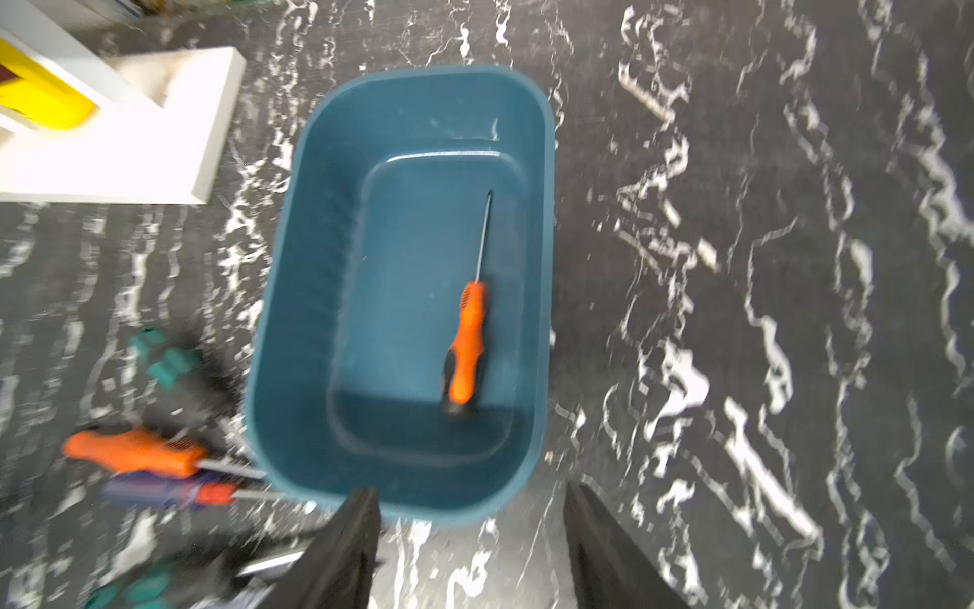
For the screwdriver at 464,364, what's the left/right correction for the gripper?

0.7 centimetres to the left

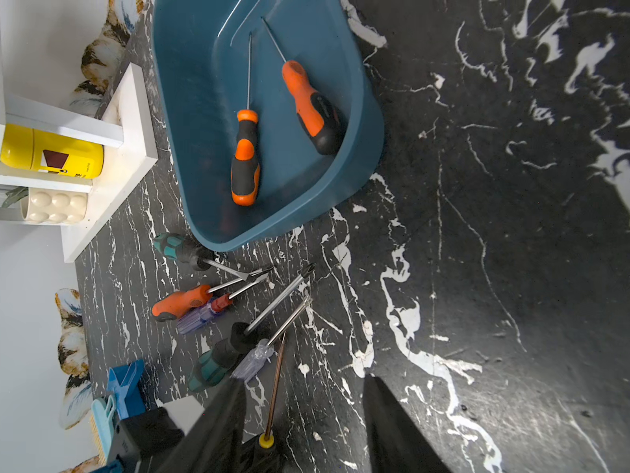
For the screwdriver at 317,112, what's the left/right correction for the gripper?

0.7 centimetres to the right

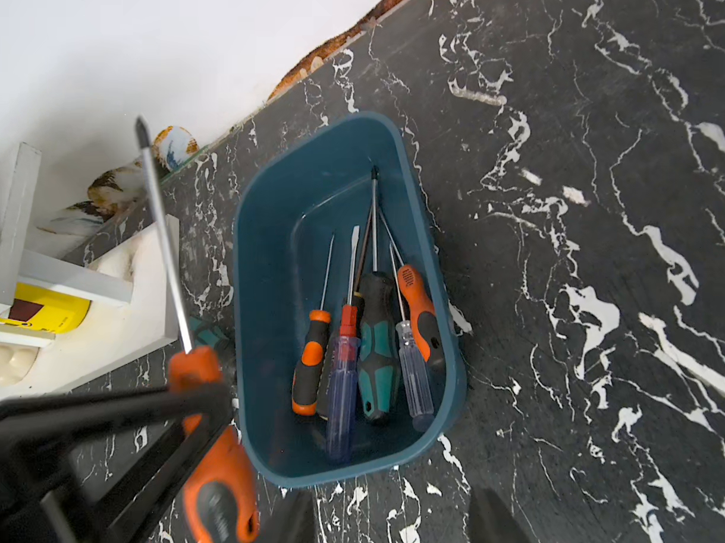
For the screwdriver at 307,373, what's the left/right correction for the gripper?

7.0 centimetres to the left

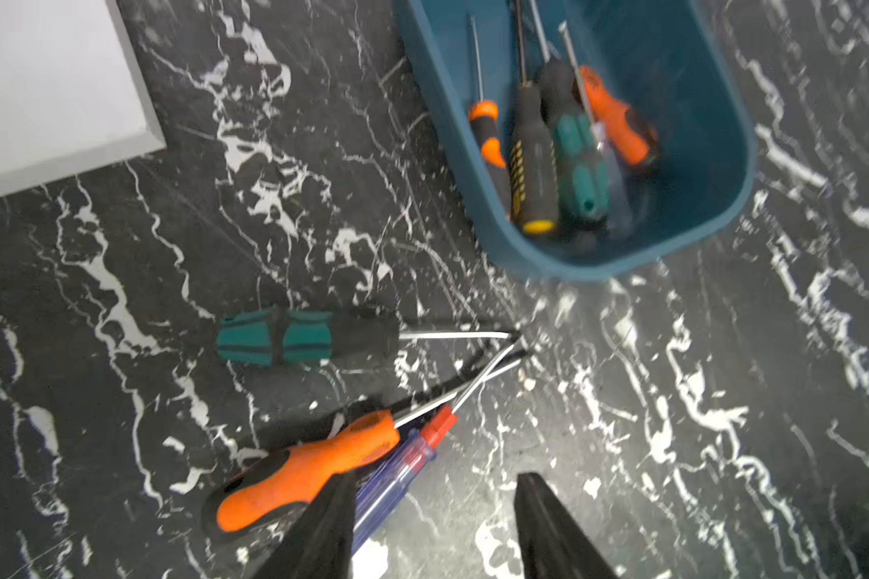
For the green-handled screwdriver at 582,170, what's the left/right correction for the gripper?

9.0 centimetres to the right

